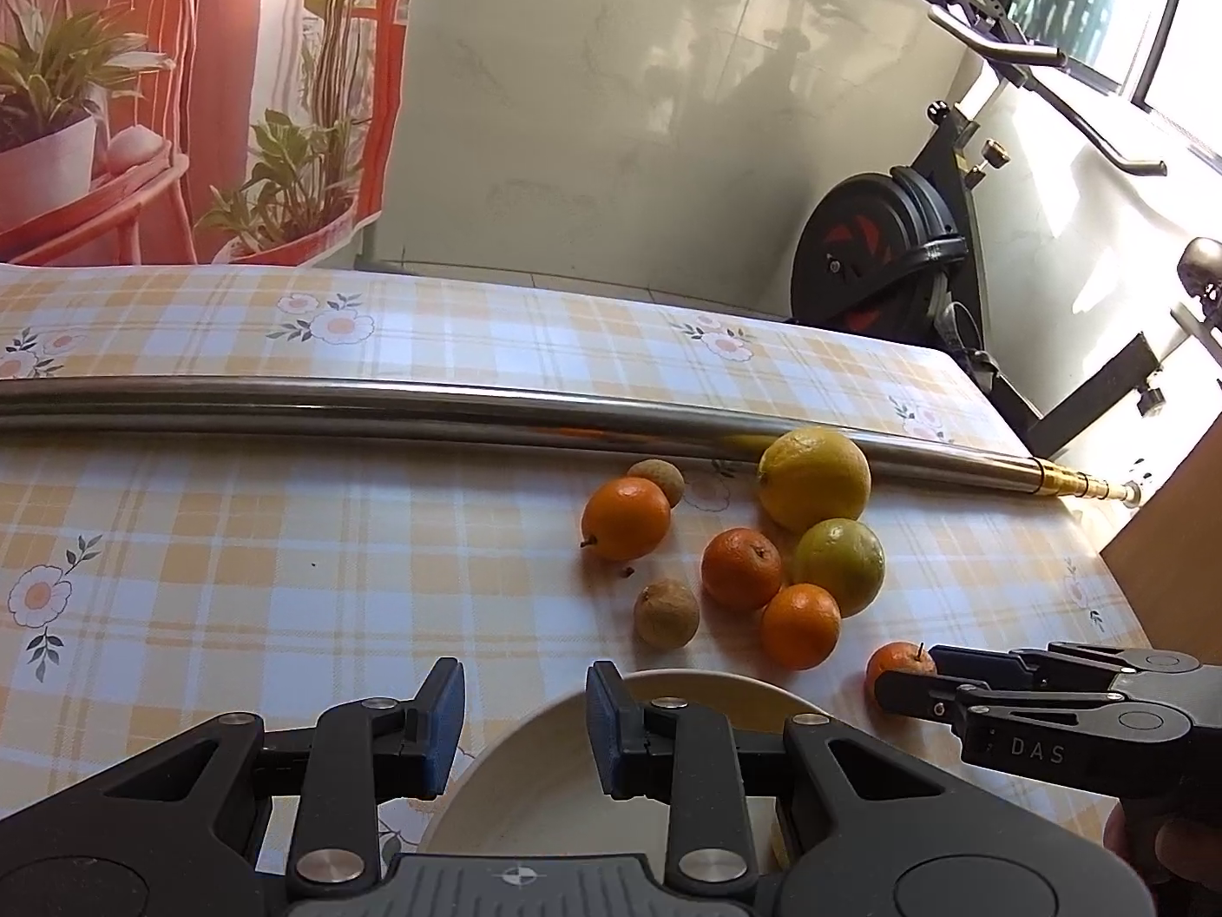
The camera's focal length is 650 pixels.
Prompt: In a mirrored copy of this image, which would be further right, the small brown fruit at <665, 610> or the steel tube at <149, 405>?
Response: The steel tube

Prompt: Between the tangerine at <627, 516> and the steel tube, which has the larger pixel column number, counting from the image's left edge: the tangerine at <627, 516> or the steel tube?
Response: The tangerine

